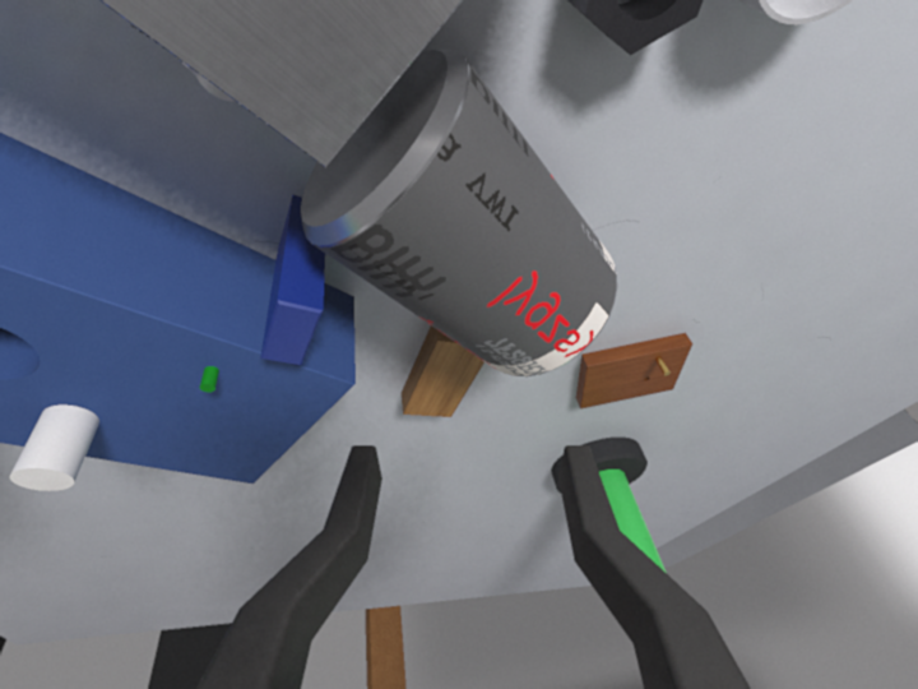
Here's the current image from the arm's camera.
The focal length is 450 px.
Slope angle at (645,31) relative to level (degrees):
0 degrees
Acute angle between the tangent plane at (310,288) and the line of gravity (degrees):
0 degrees
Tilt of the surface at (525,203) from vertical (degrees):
42 degrees
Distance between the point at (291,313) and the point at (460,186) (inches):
2.8 inches
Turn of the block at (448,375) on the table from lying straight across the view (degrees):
69 degrees
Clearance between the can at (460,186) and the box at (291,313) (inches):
0.3 inches
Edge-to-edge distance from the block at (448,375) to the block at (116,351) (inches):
1.9 inches
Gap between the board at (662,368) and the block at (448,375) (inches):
3.0 inches
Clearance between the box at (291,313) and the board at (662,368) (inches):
7.4 inches
